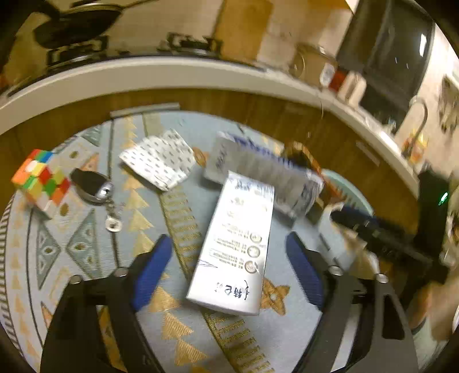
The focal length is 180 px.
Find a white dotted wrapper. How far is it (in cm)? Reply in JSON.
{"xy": [159, 158], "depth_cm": 20.8}
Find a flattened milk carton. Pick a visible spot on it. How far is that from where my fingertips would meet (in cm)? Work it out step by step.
Where the fingertips would meet: pixel (229, 236), depth ~ 13.1 cm
Flattened milk carton: pixel (237, 247), depth ~ 13.4 cm
Ahead = object depth - fingertip depth = 13.4 - 13.1 = 0.3 cm
Right of the fingertips ~ 0.6 cm
Down from the fingertips ~ 1.0 cm
Straight-line distance = sqrt(ahead**2 + right**2 + down**2) = sqrt(0.3**2 + 0.6**2 + 1.0**2) = 1.2 cm
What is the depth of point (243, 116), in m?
0.462
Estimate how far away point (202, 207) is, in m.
0.194
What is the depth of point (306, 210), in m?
0.195
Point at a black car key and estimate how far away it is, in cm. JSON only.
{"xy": [92, 184], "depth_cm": 15.6}
